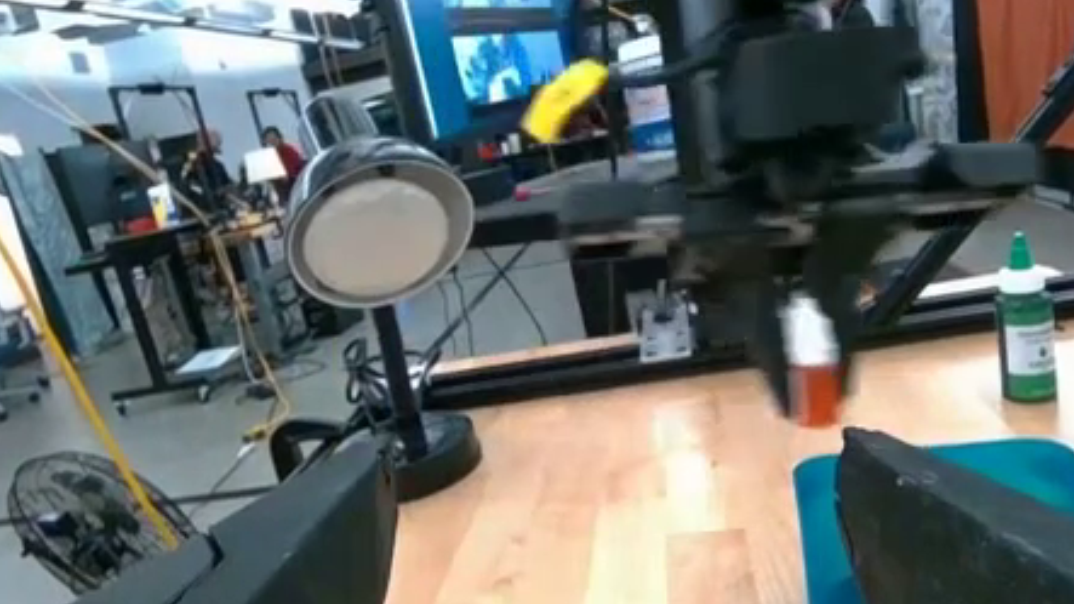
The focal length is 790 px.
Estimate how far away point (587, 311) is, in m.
1.165
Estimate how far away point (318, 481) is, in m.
0.088
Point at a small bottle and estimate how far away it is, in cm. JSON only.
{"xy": [1024, 304], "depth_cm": 54.8}
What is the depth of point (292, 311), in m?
4.004
